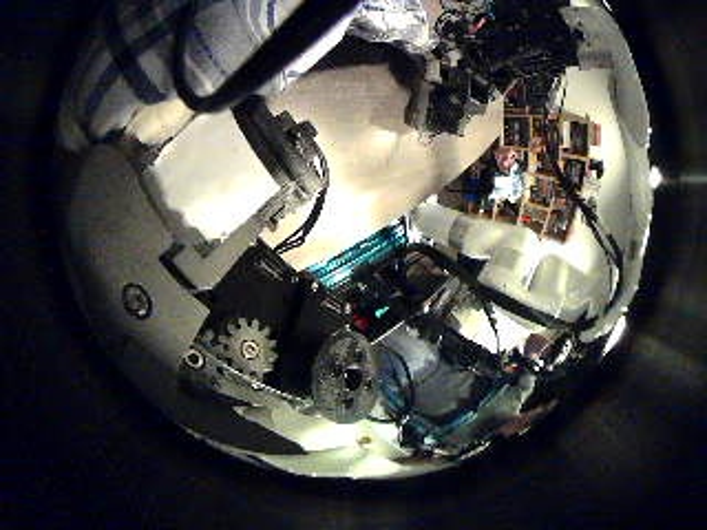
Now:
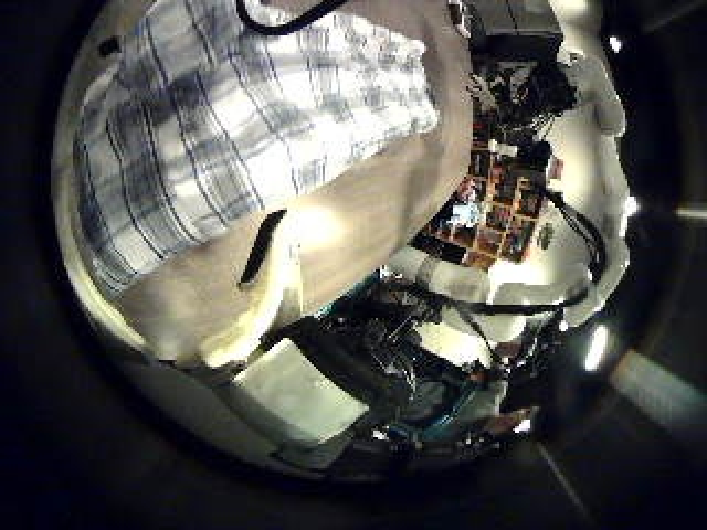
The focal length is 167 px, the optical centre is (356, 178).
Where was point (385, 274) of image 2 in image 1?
[414, 240]
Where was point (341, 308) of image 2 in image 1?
[362, 274]
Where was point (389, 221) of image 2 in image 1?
[404, 159]
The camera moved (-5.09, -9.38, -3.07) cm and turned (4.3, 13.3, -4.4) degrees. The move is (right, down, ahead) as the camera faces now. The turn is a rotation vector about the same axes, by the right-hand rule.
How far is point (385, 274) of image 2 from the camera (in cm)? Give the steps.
Match in image 1: (414, 240)
Lens distortion: too large to triangulate
Estimated depth ≈ 51.1 cm
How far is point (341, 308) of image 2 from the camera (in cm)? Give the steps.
Match in image 1: (362, 274)
Lens distortion: too large to triangulate
Estimated depth ≈ 40.8 cm
